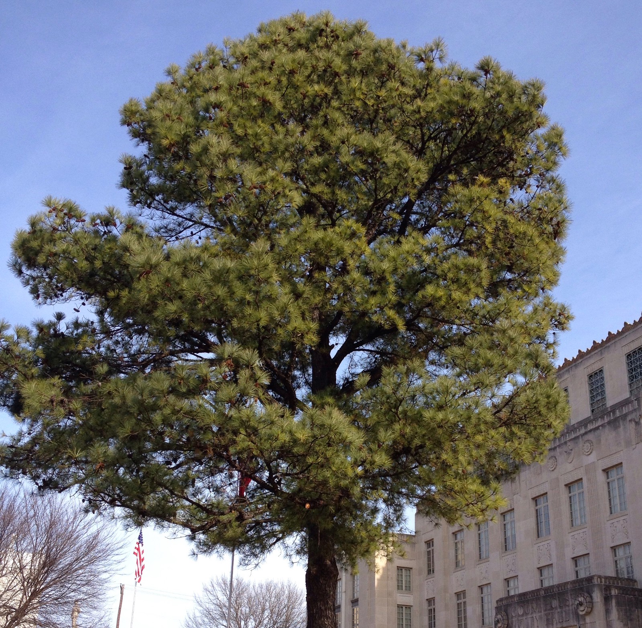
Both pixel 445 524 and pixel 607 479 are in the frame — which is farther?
pixel 445 524

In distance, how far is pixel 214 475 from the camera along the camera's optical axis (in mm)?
9633

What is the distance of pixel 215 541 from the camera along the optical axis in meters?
10.6

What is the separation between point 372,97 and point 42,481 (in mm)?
7196

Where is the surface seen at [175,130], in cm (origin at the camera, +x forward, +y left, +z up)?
(1035, 202, 255)

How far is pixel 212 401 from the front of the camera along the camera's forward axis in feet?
27.0

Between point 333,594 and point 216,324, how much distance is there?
4046mm

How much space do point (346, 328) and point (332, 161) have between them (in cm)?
244

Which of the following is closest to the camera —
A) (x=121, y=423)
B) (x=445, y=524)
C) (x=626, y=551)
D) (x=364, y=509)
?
(x=121, y=423)

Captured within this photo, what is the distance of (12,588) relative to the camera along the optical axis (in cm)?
2572

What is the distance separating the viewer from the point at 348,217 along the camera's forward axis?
10883mm

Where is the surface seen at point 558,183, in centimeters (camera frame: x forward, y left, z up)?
(1177, -376, 207)

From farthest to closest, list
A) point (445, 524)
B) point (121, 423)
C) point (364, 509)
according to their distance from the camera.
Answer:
point (445, 524) → point (364, 509) → point (121, 423)

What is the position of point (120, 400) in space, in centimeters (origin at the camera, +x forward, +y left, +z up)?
(838, 226, -98)

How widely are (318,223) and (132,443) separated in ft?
13.5

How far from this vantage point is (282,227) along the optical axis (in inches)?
391

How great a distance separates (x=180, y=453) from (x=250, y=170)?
3.65 m

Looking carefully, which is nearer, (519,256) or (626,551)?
(519,256)

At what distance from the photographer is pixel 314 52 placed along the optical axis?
1180cm

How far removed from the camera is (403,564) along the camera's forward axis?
39281 millimetres

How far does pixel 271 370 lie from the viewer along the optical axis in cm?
1030

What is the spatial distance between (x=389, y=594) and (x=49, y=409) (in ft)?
111

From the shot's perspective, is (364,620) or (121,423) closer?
(121,423)
